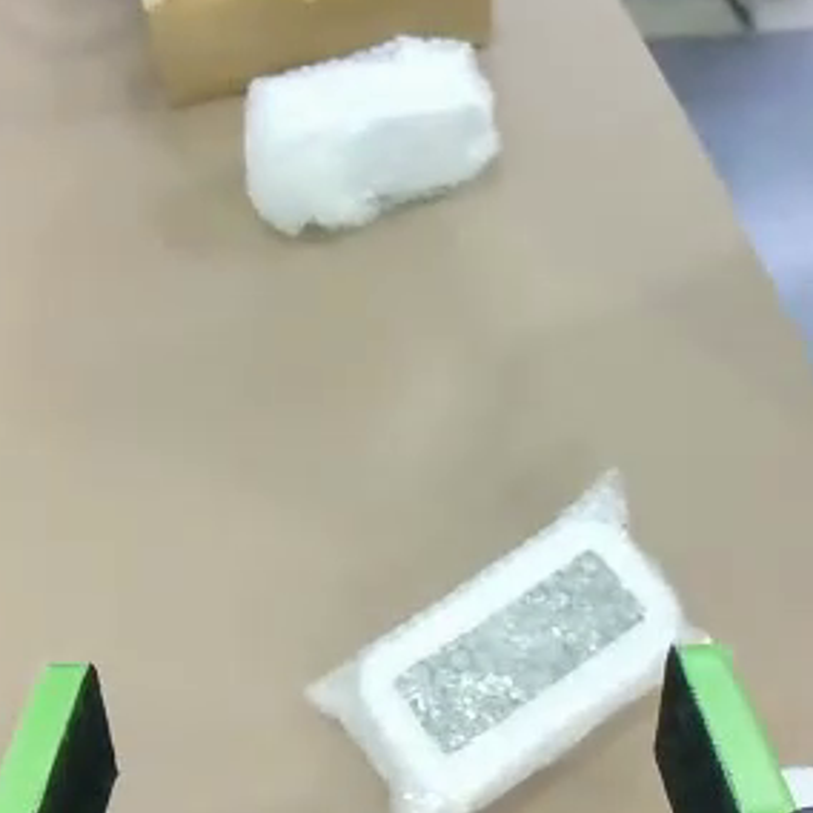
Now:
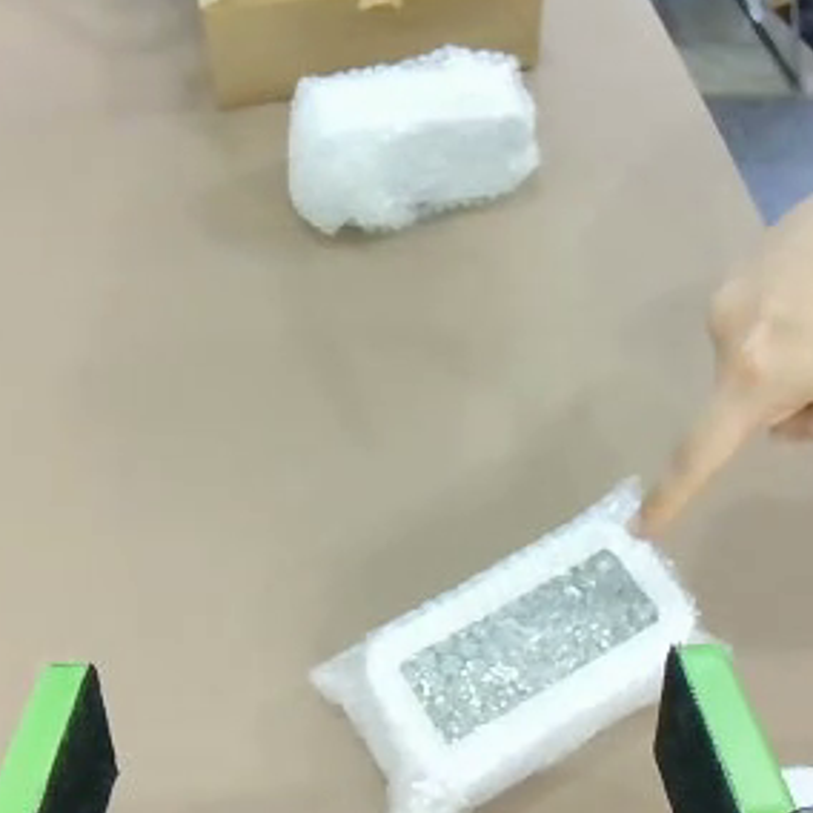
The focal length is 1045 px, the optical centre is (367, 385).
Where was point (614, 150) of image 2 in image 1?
[572, 127]
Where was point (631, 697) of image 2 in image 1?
[622, 694]
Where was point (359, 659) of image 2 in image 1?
[353, 676]
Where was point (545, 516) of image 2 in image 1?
[526, 512]
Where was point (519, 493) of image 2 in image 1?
[499, 491]
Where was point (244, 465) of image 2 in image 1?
[224, 479]
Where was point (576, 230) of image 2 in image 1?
[540, 214]
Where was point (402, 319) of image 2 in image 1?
[370, 318]
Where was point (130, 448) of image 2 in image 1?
[108, 469]
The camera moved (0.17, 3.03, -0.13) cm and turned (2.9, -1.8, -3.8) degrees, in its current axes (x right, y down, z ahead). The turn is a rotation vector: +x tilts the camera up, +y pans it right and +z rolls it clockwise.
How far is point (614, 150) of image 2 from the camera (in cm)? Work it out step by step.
Same point in image 1: (572, 127)
Lens distortion: too large to triangulate
Depth by eye ≈ 68.9 cm
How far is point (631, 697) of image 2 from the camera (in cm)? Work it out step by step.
Same point in image 1: (622, 694)
Lens distortion: too large to triangulate
Depth by eye ≈ 41.7 cm
